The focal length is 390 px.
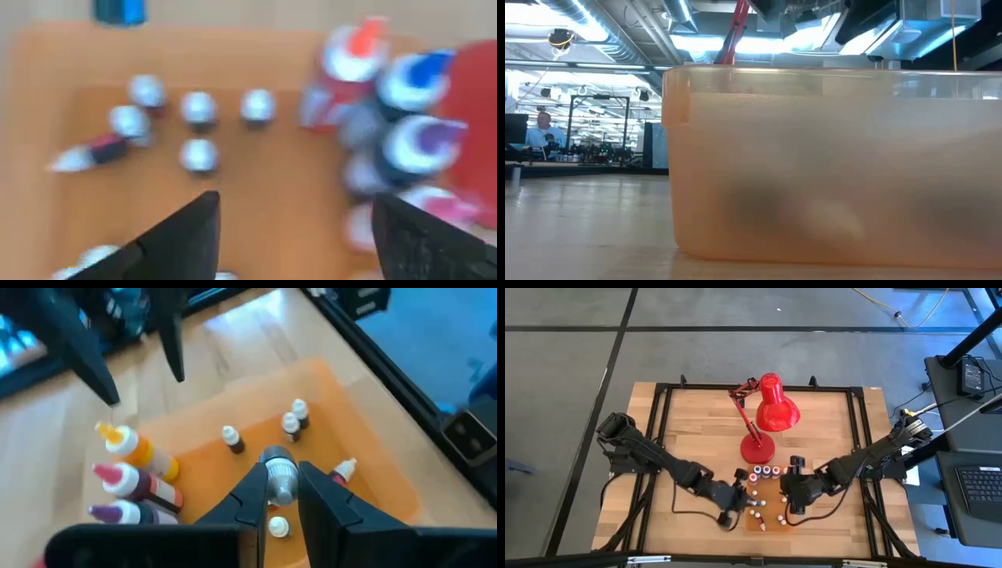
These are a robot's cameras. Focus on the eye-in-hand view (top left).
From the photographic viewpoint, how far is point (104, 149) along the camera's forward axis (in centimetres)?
25.3

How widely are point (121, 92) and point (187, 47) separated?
6.0cm

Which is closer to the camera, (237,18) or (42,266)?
(42,266)

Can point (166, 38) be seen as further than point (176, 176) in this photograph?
Yes

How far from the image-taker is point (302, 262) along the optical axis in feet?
0.840

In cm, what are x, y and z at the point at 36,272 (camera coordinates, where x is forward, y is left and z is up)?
(24.8, 13.6, -8.5)

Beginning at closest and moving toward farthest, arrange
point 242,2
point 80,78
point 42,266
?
point 42,266, point 80,78, point 242,2

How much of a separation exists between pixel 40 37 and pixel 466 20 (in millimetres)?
342

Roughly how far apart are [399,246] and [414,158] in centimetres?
10.9

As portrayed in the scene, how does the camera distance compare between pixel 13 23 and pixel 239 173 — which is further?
pixel 13 23

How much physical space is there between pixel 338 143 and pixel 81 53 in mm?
204

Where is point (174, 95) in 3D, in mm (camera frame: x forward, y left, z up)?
(287, 54, 33)

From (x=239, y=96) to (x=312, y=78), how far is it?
5.8 cm

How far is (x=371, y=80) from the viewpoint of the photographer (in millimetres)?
207

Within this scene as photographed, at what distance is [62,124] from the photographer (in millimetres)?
278

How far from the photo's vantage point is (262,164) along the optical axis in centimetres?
27.5

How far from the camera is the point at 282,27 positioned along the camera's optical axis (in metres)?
0.308

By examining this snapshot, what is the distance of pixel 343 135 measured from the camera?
0.878ft

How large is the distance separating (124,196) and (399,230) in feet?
0.709

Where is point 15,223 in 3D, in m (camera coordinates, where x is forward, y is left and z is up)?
(0.256, 0.154, -0.055)

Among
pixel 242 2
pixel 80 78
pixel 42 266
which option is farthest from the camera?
pixel 242 2

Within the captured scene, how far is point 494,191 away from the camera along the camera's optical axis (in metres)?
0.252

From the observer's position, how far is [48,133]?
0.904 feet
